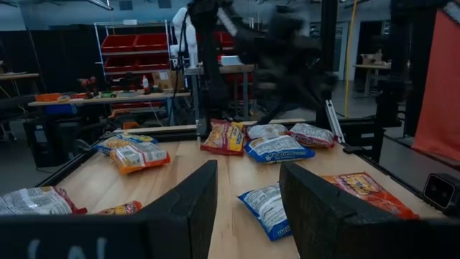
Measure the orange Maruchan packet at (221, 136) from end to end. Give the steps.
Physical span ≈ 9.9 cm
Edge pixels: (209, 135), (243, 140)
Span in pixels = √((243 - 209)² + (140 - 135)²) = 34 px
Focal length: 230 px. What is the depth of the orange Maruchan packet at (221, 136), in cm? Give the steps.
Distance from the camera = focal length · physical span / span in pixels = 230 · 9.9 / 34 = 67.0 cm
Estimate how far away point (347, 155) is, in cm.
60.4
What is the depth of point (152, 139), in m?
0.690
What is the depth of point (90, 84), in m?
2.937
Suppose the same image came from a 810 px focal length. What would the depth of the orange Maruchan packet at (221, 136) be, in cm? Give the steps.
Distance from the camera = focal length · physical span / span in pixels = 810 · 9.9 / 34 = 235.9 cm
